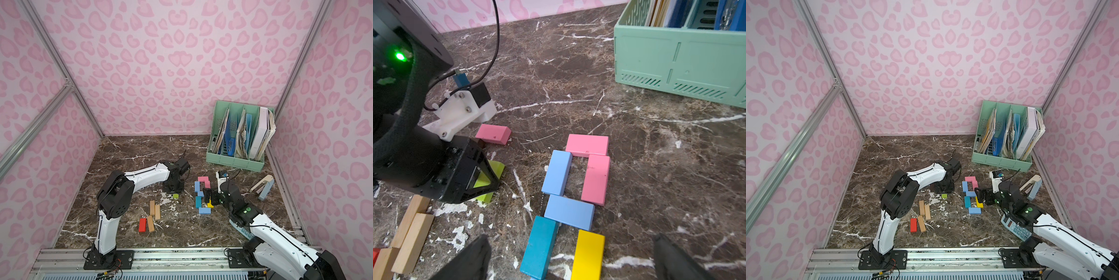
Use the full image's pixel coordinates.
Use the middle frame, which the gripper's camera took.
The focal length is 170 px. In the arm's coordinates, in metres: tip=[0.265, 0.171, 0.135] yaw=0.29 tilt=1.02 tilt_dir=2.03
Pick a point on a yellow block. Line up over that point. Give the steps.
Yellow block: pixel (587, 263)
Going straight down, the gripper lands at: (596, 249)
Offset right in the picture ~ -0.012 m
Offset up in the picture ~ -0.012 m
Picture right, in the arm's axes = (cos(yaw), sin(yaw)) = (cos(0.29), sin(0.29)) = (0.958, 0.286)
Picture up, in the arm's axes = (-sin(yaw), cos(yaw)) = (-0.286, 0.958)
Move = offset right * picture right + offset up * picture up = -0.012 * (0.958, 0.286) + (-0.012) * (-0.286, 0.958) = (-0.008, -0.015) m
New position = tip + move = (0.265, 0.171) + (-0.008, -0.015) = (0.257, 0.156) m
Distance to move = sqrt((-0.008)**2 + (-0.015)**2) = 0.017 m
Lined up to begin with (within 0.02 m)? 0.017 < 0.02, so yes
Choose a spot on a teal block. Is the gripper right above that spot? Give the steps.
Teal block: pixel (539, 247)
Going straight down, the gripper lands at: (596, 249)
Offset right in the picture ~ -0.069 m
Offset up in the picture ~ 0.002 m
Picture right, in the arm's axes = (cos(yaw), sin(yaw)) = (cos(0.29), sin(0.29)) = (0.958, 0.286)
Picture up, in the arm's axes = (-sin(yaw), cos(yaw)) = (-0.286, 0.958)
Move = offset right * picture right + offset up * picture up = -0.069 * (0.958, 0.286) + 0.002 * (-0.286, 0.958) = (-0.067, -0.018) m
New position = tip + move = (0.265, 0.171) + (-0.067, -0.018) = (0.198, 0.153) m
Distance to move = sqrt((-0.067)**2 + (-0.018)**2) = 0.069 m
Lined up (within 0.02 m)? 0.069 >= 0.02, so no
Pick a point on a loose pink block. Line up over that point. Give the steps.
Loose pink block: pixel (493, 133)
Going straight down, the gripper lands at: (596, 249)
Offset right in the picture ~ -0.172 m
Offset up in the picture ~ 0.171 m
Picture right, in the arm's axes = (cos(yaw), sin(yaw)) = (cos(0.29), sin(0.29)) = (0.958, 0.286)
Picture up, in the arm's axes = (-sin(yaw), cos(yaw)) = (-0.286, 0.958)
Move = offset right * picture right + offset up * picture up = -0.172 * (0.958, 0.286) + 0.171 * (-0.286, 0.958) = (-0.214, 0.115) m
New position = tip + move = (0.265, 0.171) + (-0.214, 0.115) = (0.051, 0.286) m
Distance to move = sqrt((-0.214)**2 + 0.115**2) = 0.243 m
Lined up to begin with (within 0.02 m)? 0.243 >= 0.02, so no
